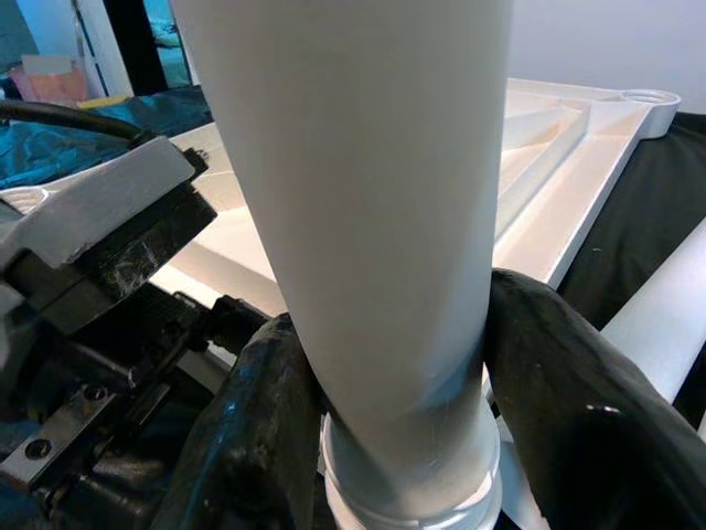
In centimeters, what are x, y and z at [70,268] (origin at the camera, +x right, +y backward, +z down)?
(-5.7, -8.9, 0.2)

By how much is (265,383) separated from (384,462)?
0.03m

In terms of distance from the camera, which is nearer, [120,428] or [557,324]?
[557,324]

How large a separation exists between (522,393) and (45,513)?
13.0 centimetres

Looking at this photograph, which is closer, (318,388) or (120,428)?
(318,388)

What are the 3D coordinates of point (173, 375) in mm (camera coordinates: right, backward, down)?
(-67, -164, 43)

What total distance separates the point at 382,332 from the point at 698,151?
52.5cm

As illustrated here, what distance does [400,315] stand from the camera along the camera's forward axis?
0.205 feet

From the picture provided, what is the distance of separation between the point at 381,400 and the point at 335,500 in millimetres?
42

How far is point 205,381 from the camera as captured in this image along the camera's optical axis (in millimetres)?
176

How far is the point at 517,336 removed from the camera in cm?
6.9

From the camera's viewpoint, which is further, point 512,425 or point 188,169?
point 188,169

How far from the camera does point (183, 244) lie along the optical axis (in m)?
0.11

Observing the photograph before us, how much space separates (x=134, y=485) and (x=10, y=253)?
88 millimetres

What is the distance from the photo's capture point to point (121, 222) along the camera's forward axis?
9.3 cm

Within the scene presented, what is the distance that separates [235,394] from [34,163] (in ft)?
1.73

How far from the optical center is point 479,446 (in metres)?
0.09

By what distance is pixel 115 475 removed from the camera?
0.448 ft

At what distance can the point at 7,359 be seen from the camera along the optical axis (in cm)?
11.4

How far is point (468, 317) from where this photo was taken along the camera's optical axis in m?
0.07

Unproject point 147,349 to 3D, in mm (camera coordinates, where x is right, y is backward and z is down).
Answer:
(-62, -131, 27)

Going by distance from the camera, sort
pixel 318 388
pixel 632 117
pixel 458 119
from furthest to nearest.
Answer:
pixel 632 117, pixel 318 388, pixel 458 119

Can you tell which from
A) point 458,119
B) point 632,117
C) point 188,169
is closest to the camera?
point 458,119
